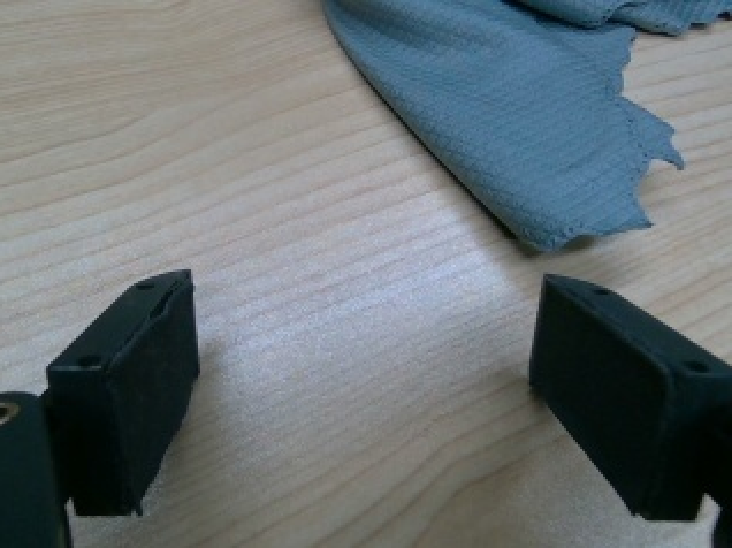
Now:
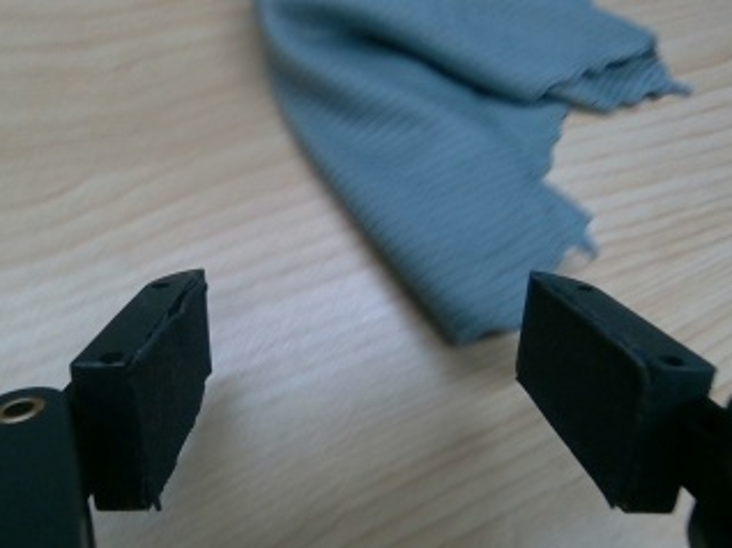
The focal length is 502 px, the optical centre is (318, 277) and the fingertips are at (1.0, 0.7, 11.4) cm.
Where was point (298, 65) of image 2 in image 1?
out of view
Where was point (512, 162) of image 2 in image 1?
[587, 78]
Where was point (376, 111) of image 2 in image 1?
[440, 35]
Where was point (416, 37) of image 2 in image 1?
out of view
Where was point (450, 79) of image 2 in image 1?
[512, 5]
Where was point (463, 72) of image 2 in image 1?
out of view
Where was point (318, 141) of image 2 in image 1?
[382, 68]
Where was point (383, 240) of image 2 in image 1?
[455, 161]
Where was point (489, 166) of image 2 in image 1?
[563, 83]
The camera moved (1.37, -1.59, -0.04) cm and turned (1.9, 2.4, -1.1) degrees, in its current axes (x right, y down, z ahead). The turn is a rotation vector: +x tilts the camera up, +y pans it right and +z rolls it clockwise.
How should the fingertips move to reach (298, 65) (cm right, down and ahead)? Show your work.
Same point in image 1: out of view, so can't triangulate
Estimated depth ≈ 15.5 cm
Right of the camera = (x - centre x) · depth / focal length = (298 - 318) · 15.5 / 502 = -0.6 cm
Down from the camera = (y - centre y) · depth / focal length = (65 - 277) · 15.5 / 502 = -6.5 cm
Offset = (right, down, depth) - fingertips = (-0.6, -6.5, 15.5) - (1.0, 0.7, 11.4) = (-1.6, -7.2, 4.1) cm
Would the fingertips close on that exact spot? no
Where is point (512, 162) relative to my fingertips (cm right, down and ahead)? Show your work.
Same point in image 1: (587, 78)
Lens distortion: small
Corrected for the turn = (587, 78) rotated by (-1.9, -2.4, 1.1) degrees = (561, 106)
Shift in y = 106 - 162 = -56 px
Pixels from centre = 106 - 277 = -171 px
Depth = (focal length · move down - pixels from centre · move ahead) / shift = (502 · (-1.59) - (-171) · (-0.04)) / (-56) = (-798.18 - 6.84) / (-56) = -805.02 / (-56) = 14.4 cm
Right of the camera = (x - centre x) · depth / focal length = (512 - 318) · 14.4 / 502 = 5.6 cm
Down from the camera = (y - centre y) · depth / focal length = (162 - 277) · 14.4 / 502 = -3.3 cm
Offset = (right, down, depth) - fingertips = (5.6, -3.3, 14.4) - (1.0, 0.7, 11.4) = (4.6, -4.0, 3.0) cm
Would the fingertips close on that exact spot? no
